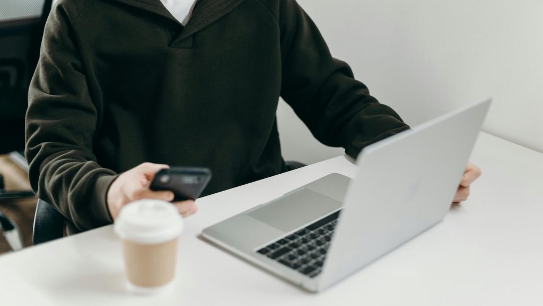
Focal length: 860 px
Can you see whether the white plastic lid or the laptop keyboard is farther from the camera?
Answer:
The laptop keyboard.
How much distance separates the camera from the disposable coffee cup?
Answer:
Approximately 1.00m.
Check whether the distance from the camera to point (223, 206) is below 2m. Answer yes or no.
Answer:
Yes.
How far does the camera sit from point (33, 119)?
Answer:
Approximately 1.36m.
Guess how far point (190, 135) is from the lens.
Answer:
Approximately 1.55m.
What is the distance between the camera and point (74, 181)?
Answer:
Approximately 1.23m.
